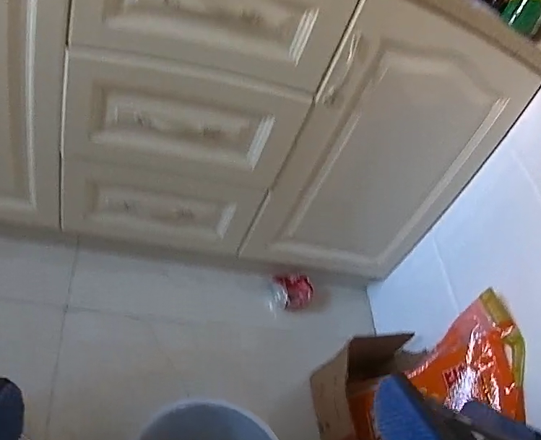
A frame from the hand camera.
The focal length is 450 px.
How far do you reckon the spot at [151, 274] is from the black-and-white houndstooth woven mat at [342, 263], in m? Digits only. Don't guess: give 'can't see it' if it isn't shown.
can't see it
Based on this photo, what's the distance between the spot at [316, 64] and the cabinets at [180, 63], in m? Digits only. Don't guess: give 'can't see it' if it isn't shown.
0.212
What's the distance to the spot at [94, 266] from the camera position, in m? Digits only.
0.971
